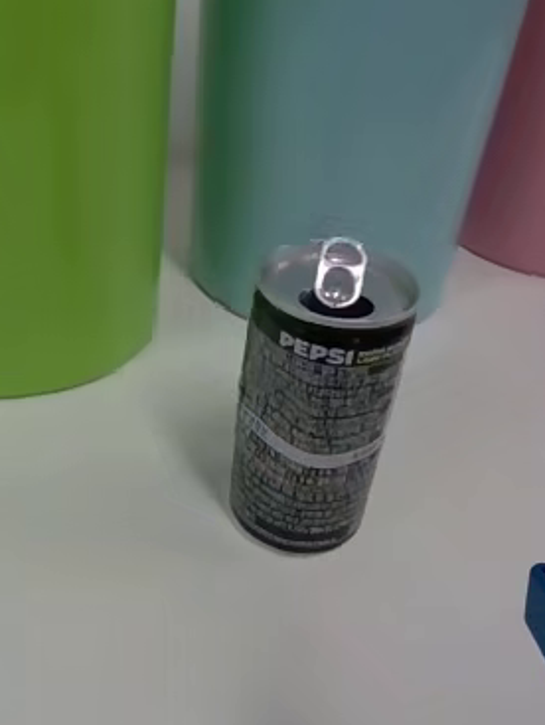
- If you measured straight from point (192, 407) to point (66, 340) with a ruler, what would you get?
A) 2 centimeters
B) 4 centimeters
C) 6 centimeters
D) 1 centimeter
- C) 6 centimeters
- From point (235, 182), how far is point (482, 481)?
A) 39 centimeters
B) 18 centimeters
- B) 18 centimeters
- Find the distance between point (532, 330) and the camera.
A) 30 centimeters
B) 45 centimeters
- B) 45 centimeters
